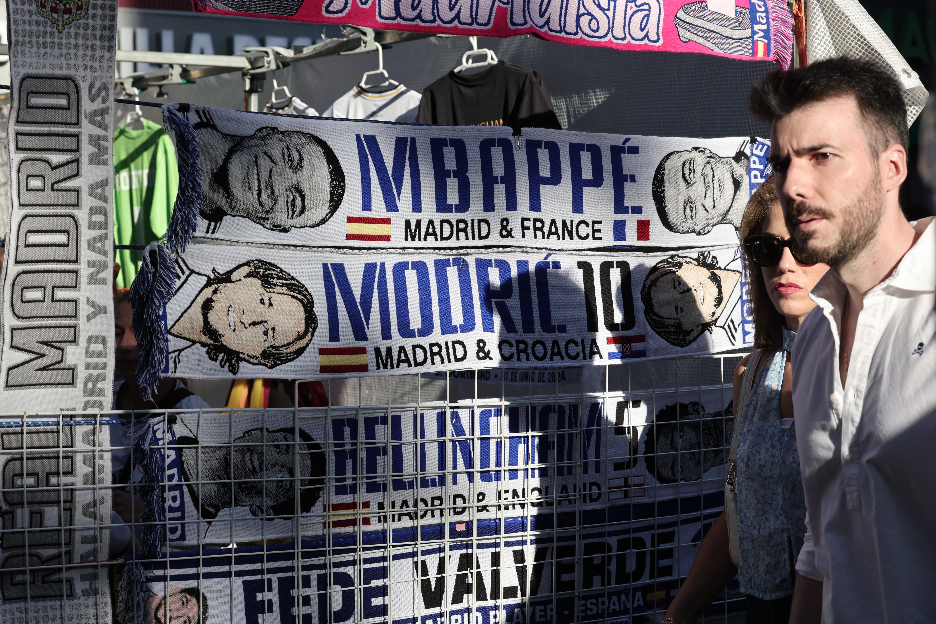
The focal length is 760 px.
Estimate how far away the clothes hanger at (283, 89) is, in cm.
398.6
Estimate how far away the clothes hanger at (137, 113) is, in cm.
461.7
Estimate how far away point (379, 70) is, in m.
3.590
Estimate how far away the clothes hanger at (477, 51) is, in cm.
317.6
